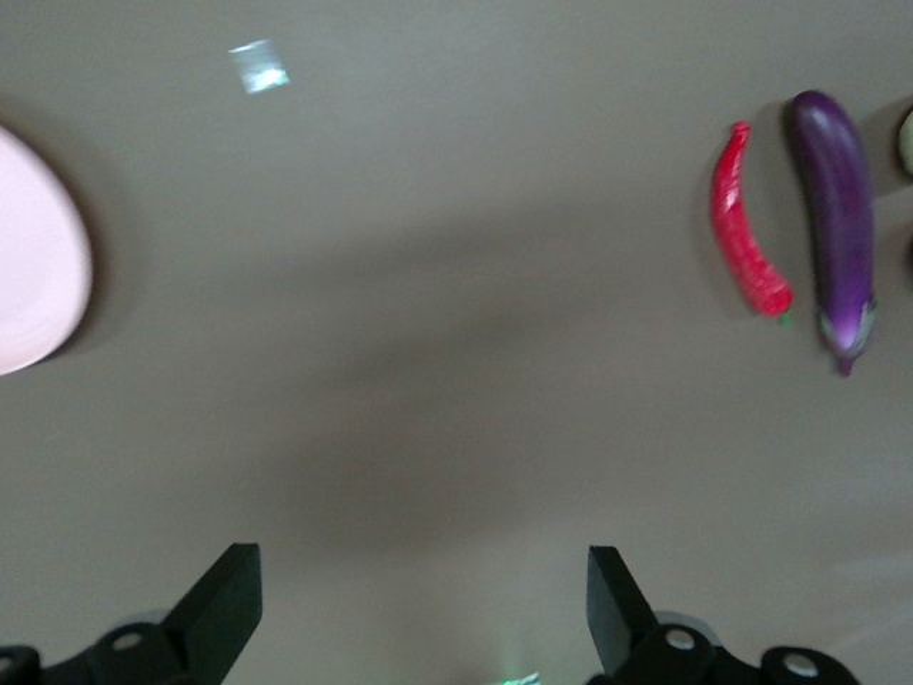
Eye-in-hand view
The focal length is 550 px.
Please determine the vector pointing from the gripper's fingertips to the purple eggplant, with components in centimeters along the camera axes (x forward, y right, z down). [24.2, 28.1, -21.6]
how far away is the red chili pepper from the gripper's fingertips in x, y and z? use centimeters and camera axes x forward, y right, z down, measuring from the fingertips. [28.9, 26.2, -11.2]
